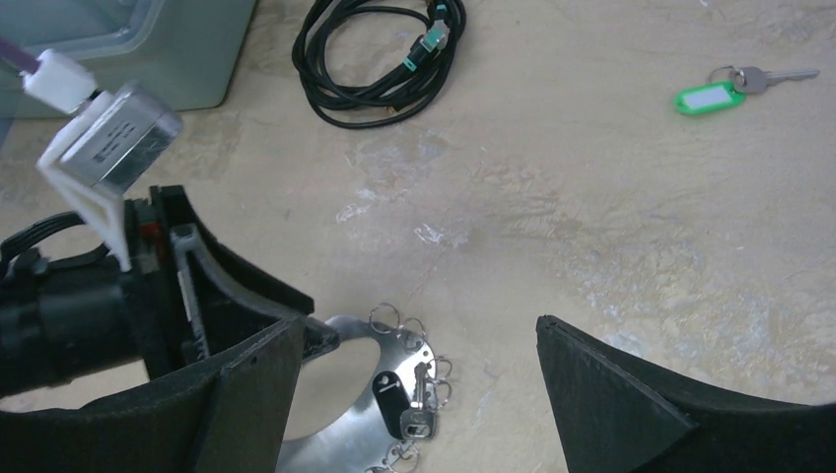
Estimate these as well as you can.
For the green-tagged key near [712, 98] to get to the silver key near [419, 416], it must be dragged across the image to the left.
Looking at the image, the silver key near [419, 416] is positioned relative to the green-tagged key near [712, 98] in this vertical direction: down.
